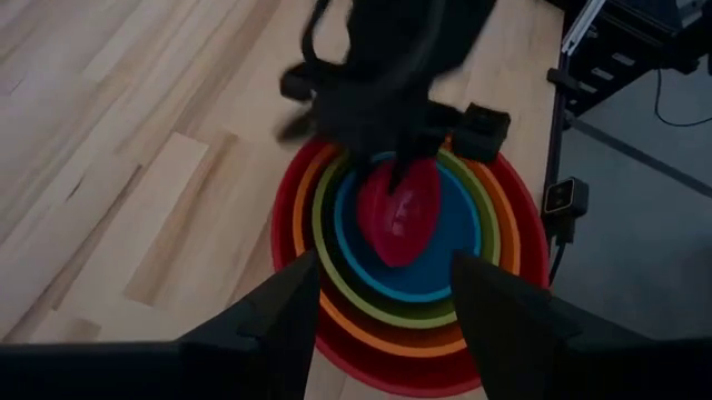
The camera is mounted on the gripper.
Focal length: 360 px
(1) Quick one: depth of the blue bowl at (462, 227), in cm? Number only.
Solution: 37.0
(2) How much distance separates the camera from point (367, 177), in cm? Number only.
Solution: 33.9
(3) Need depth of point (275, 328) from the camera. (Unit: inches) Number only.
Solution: 2.4
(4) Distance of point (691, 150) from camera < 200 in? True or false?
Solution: True
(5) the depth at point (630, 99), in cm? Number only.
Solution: 198.2
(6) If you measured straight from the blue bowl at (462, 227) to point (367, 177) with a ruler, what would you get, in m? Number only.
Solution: 0.114
